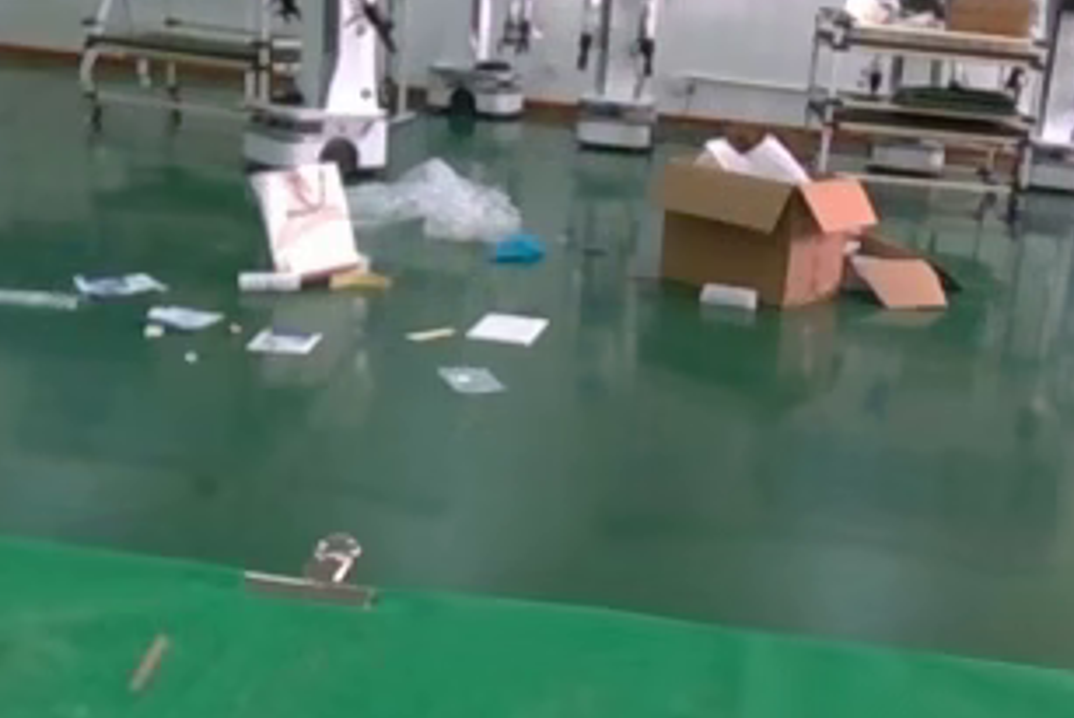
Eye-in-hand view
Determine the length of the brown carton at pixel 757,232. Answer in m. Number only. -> 0.6
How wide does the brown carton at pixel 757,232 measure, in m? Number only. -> 0.4
